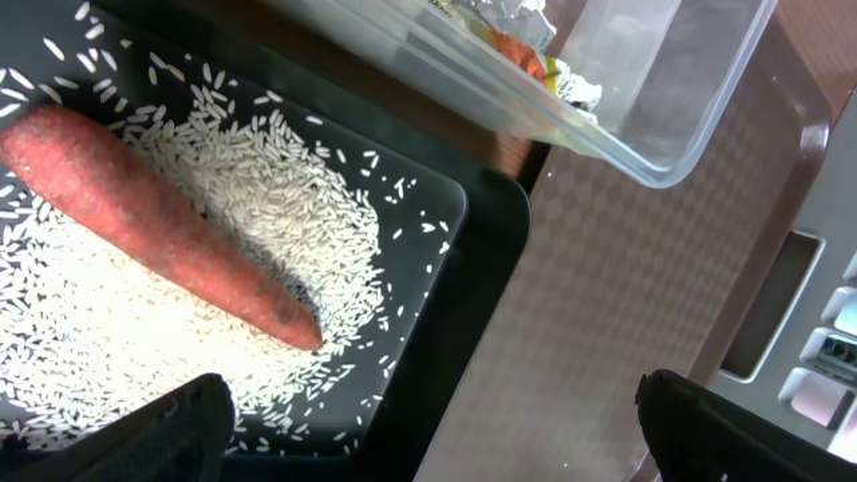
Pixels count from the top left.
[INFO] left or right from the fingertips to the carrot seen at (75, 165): left
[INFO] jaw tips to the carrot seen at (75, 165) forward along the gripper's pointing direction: 5.2 centimeters
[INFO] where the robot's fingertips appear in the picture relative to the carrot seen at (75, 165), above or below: below
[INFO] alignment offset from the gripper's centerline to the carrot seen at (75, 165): left by 10.4 centimeters and up by 3.7 centimeters
